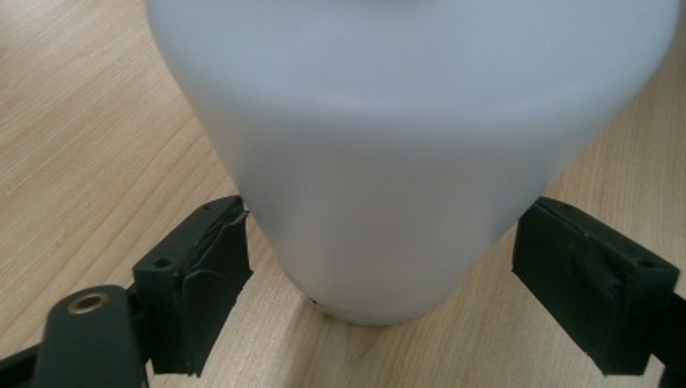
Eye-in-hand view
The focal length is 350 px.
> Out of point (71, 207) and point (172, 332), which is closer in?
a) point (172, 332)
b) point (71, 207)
a
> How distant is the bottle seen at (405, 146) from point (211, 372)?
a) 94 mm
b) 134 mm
b
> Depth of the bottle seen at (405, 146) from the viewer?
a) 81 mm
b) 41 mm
b
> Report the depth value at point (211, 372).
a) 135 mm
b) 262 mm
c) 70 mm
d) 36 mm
a
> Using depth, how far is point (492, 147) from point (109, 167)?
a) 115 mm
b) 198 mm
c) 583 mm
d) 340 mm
b
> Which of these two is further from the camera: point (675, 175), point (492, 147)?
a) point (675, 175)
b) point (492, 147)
a
